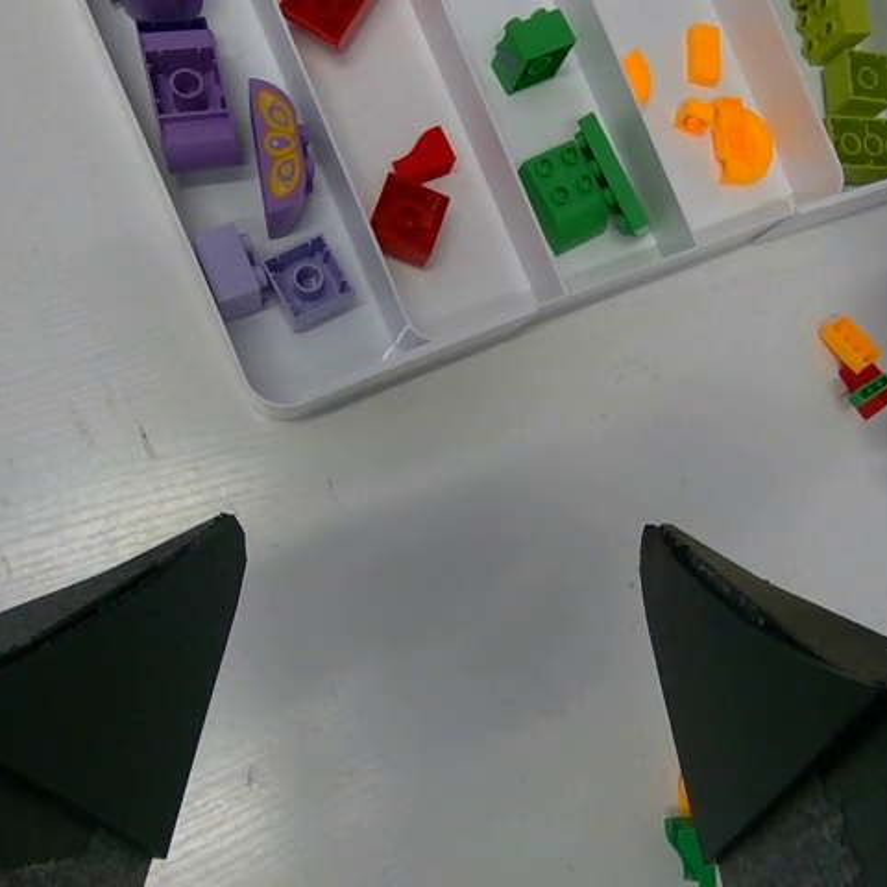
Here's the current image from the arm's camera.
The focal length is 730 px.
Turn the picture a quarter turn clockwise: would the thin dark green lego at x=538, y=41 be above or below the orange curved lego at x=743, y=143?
Above
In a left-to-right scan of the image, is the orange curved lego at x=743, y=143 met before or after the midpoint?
After
